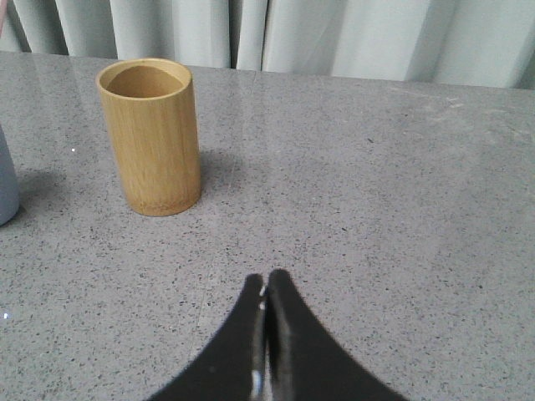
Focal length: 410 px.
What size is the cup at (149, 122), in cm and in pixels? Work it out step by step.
Actual size ≈ 14.7 cm
Edge pixels: (141, 58), (161, 215)
Apparent size = √((161 − 141)² + (215 − 58)²) = 158 px
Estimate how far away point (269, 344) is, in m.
0.09
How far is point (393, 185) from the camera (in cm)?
46.4
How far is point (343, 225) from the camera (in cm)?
41.0
